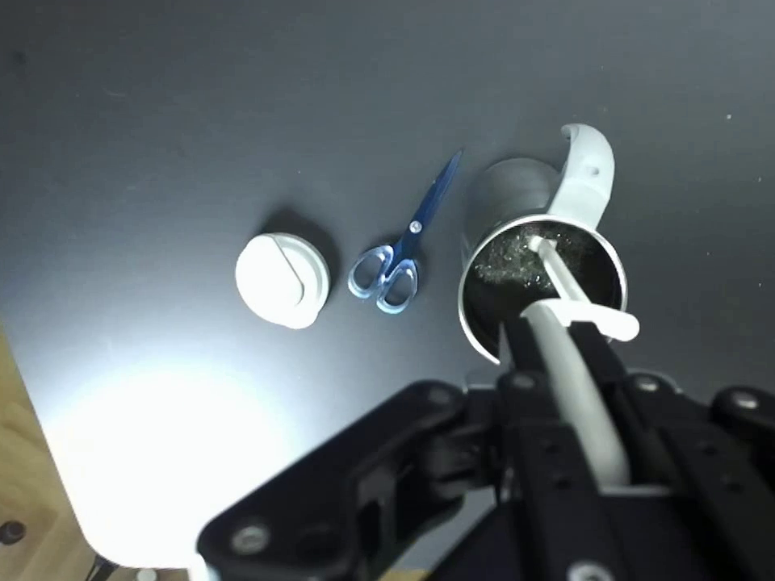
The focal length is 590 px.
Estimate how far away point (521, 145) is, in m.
0.50
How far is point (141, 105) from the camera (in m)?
0.51
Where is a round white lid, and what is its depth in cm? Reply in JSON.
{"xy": [282, 267], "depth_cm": 54.0}
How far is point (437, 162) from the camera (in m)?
0.51
